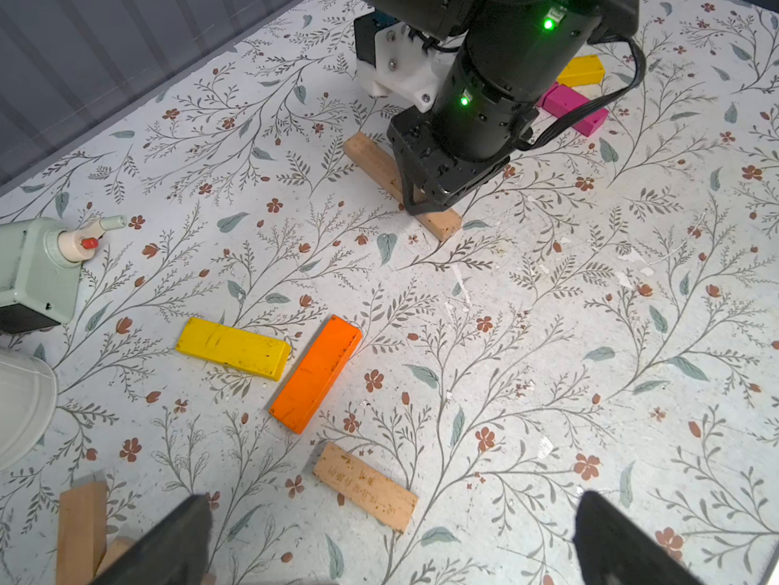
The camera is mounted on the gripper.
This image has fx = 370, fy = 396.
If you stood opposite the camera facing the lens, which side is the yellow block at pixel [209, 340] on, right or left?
right
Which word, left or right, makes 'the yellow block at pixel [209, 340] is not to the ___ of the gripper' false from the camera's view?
left
